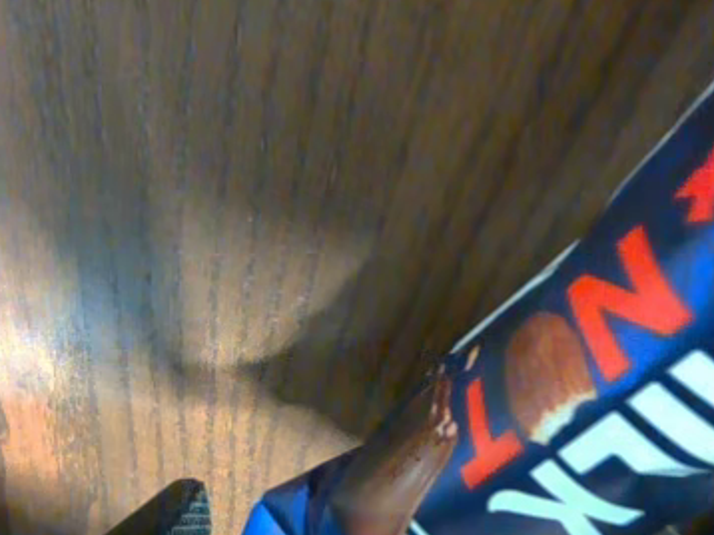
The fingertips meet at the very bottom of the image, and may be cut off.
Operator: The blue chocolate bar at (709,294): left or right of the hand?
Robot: The answer is right.
